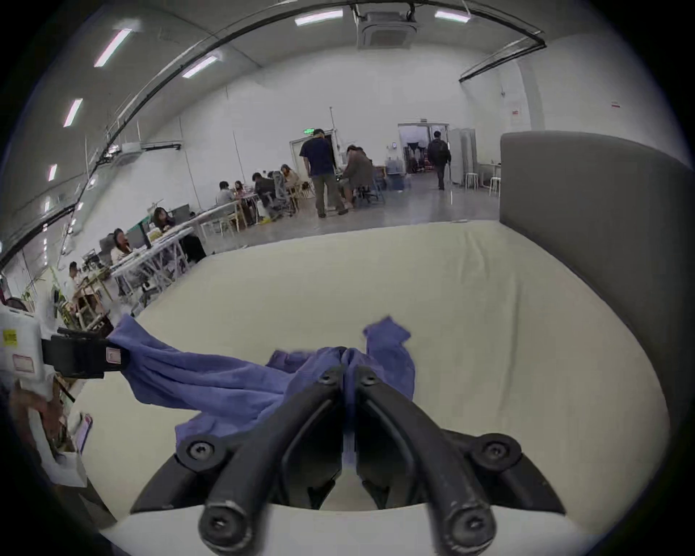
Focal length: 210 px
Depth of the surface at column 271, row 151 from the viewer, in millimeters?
5692 millimeters
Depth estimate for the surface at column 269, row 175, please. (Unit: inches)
168.0 inches
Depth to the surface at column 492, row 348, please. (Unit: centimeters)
33.8 centimeters
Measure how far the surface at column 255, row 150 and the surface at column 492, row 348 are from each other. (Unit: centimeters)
772.2 centimeters
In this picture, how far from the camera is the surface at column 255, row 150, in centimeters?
563.6 centimeters
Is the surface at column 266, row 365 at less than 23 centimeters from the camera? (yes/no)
no
